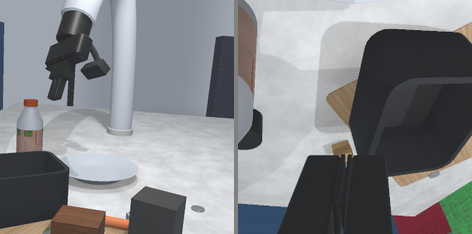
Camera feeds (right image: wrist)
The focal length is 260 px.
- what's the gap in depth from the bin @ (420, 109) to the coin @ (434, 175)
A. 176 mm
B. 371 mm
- A
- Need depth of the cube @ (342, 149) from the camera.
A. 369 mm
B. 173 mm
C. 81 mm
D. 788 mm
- A
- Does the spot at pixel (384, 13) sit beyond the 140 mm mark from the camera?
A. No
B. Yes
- B
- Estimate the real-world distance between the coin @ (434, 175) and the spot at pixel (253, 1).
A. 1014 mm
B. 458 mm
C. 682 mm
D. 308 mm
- B
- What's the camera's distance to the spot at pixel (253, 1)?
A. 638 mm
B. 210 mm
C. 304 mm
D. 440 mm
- B
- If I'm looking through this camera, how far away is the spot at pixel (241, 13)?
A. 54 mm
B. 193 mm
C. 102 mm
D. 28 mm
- B
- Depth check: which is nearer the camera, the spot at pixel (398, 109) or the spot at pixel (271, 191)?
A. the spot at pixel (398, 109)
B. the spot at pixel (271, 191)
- A
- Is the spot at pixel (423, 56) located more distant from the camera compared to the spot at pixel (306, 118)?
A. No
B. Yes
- A
